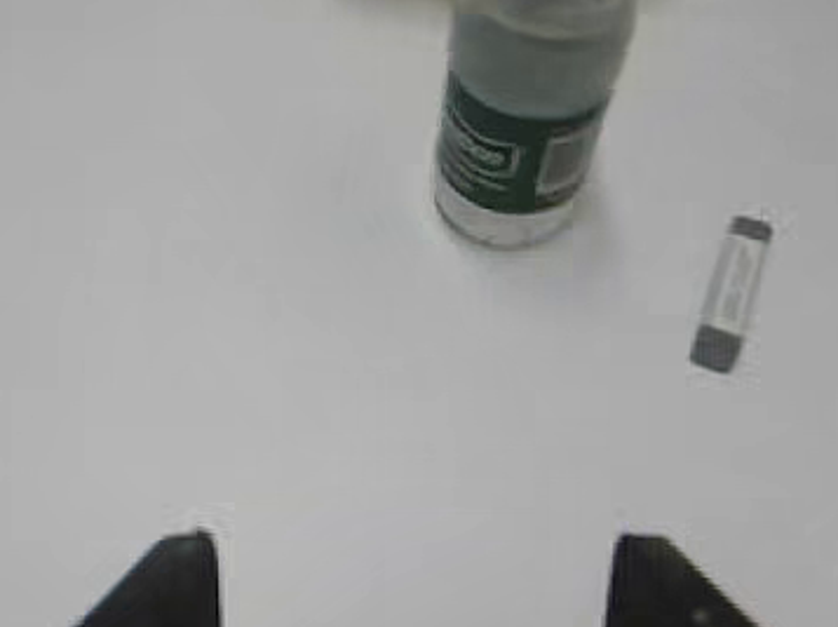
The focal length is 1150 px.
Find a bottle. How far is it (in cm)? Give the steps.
Position in the image: (543, 17)
Opposite edges: (455, 3), (632, 26)
Size in pixels = √((632 − 455)² + (26 − 3)²) = 178 px
Real size ≈ 5.4 cm
Distance from the camera = focal length × real size ÷ size in pixels = 1150 × 5.4 ÷ 178 = 34.9 cm
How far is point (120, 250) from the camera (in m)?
0.431
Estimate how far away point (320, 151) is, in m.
0.461
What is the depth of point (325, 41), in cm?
49.3
